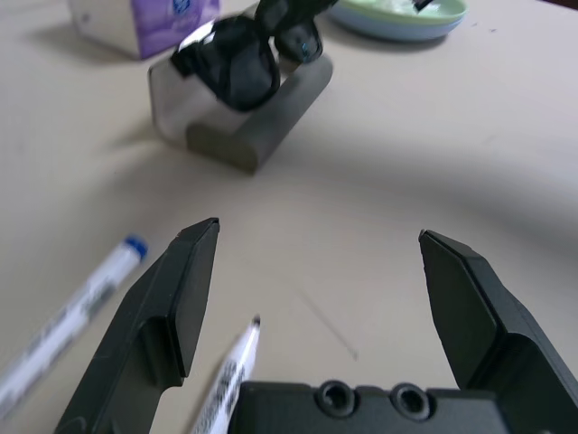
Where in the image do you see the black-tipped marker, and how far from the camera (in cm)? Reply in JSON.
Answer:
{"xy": [230, 374], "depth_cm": 16.2}

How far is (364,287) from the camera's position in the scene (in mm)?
210

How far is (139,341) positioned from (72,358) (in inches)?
5.04

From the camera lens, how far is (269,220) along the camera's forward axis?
23.6 cm

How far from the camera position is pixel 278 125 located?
0.267m

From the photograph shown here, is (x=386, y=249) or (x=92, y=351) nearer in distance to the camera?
(x=92, y=351)

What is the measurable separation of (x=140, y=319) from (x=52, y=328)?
11.6cm

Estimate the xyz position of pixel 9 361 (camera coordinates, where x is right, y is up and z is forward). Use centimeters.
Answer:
(-13.3, -6.7, 16.8)

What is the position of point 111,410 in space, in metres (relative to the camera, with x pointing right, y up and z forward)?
(-0.031, -0.033, 0.062)

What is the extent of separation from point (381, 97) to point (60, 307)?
0.315 m

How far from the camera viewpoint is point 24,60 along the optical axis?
328 millimetres

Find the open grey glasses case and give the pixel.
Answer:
(257, 126)

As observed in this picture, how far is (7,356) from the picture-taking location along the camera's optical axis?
0.557 ft

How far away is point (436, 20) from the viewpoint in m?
0.408

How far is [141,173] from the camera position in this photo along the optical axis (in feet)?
0.823

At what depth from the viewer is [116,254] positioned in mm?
190

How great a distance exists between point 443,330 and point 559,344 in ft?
0.474

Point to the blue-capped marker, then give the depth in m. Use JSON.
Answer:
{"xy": [68, 316], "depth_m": 0.163}

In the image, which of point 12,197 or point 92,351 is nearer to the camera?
point 92,351

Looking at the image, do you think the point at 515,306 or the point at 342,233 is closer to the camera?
the point at 515,306
